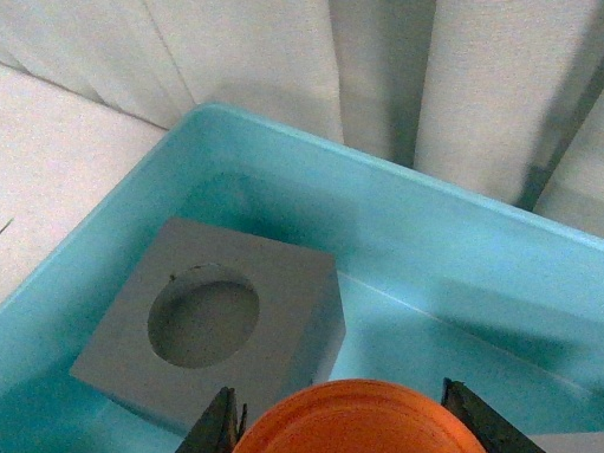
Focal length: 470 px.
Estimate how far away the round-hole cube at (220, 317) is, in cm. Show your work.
True size ≈ 9.4 cm
Opposite edges: (179, 427), (251, 237)
Apparent size = √((251 − 179)² + (427 − 237)²) = 203 px
Distance = focal length × true size / apparent size = 470 × 9.4 / 203 = 21.8 cm
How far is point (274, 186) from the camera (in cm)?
27.6
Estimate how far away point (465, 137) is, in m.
0.206
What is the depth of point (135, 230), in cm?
25.2
